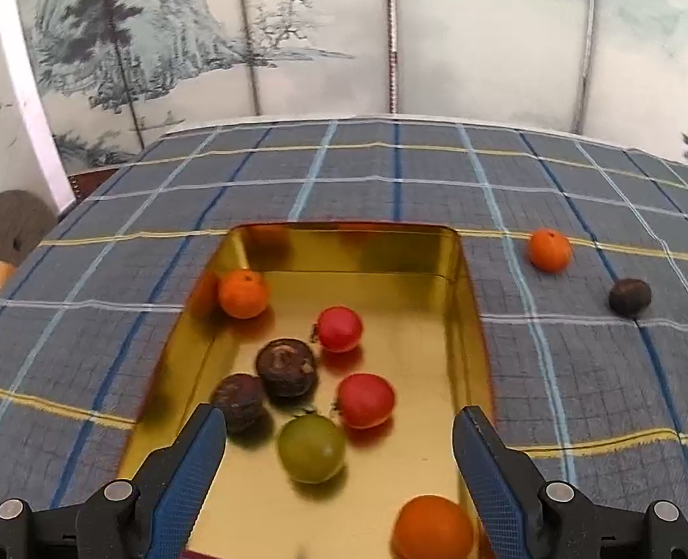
**Question:** How far does the surface at (319, 431) lie from the point of view of this shot?
**Answer:** Somewhere near 18.5 cm.

**Question:** So how far away from us is the surface at (567, 478) in this picture?
**Answer:** It's about 18.0 cm away.

**Question:** Report the depth value at the gold tin at (471, 320).
**Answer:** That's 22.9 cm.

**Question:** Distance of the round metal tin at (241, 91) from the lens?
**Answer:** There isn't a round metal tin in this view.

